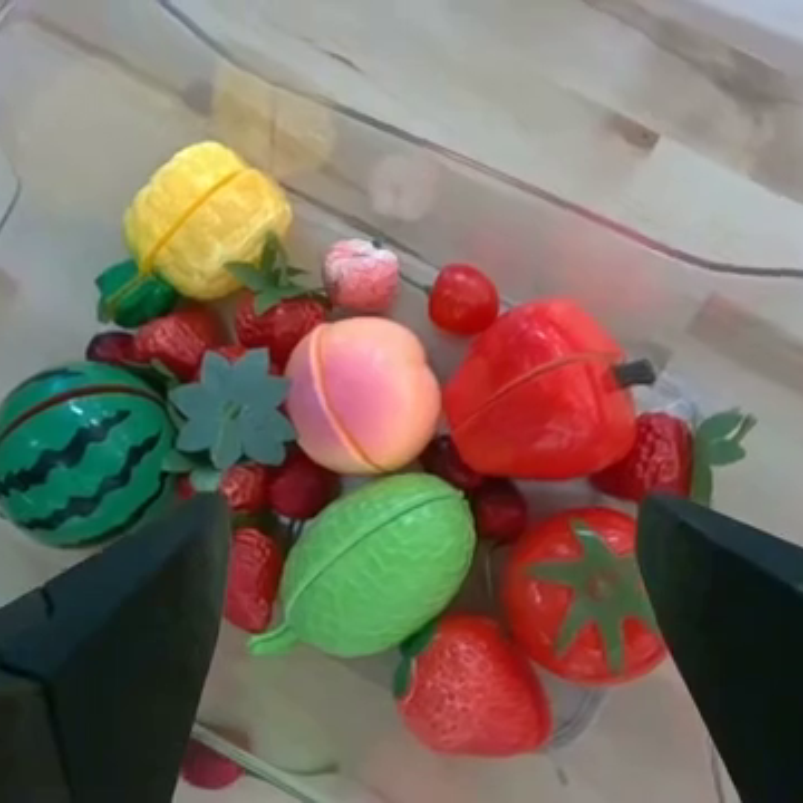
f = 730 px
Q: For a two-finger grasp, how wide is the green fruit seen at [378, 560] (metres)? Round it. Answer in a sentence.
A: The true width of the green fruit seen at [378, 560] is 0.05 metres.
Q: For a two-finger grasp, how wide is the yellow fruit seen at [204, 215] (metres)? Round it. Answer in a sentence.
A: The true width of the yellow fruit seen at [204, 215] is 0.05 metres.
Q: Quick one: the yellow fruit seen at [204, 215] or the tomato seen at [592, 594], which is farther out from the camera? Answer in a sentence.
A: Ranking the tomato seen at [592, 594] and the yellow fruit seen at [204, 215] by depth, the farther comes out as the yellow fruit.
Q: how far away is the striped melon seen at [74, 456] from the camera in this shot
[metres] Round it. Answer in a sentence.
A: The striped melon seen at [74, 456] sits 0.22 metres from the camera.
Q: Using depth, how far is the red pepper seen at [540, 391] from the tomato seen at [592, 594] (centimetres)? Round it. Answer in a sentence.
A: Going straight from the red pepper seen at [540, 391] to the tomato seen at [592, 594] covers 6 centimetres.
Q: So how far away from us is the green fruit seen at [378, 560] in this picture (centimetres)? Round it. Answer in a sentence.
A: The green fruit seen at [378, 560] appears at a camera distance of 23 centimetres.
